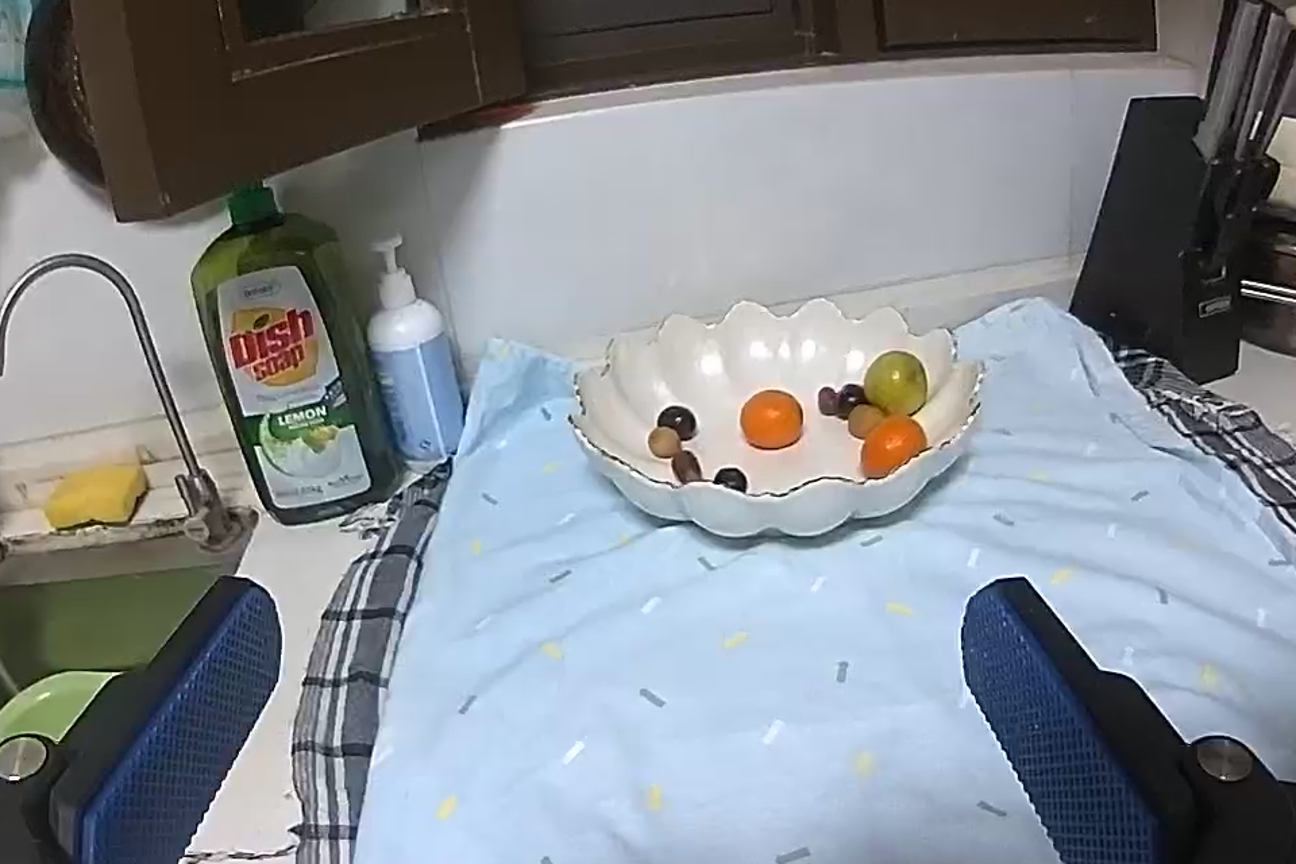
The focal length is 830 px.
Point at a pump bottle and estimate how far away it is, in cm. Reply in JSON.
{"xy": [413, 369], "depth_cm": 59.9}
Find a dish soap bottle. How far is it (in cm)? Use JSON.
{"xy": [292, 362], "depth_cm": 54.0}
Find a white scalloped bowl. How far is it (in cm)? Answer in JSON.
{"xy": [949, 392], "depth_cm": 54.9}
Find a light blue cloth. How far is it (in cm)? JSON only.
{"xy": [767, 780], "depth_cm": 33.4}
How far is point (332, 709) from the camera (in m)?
0.403
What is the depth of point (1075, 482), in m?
0.495
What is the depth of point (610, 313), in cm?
68.9
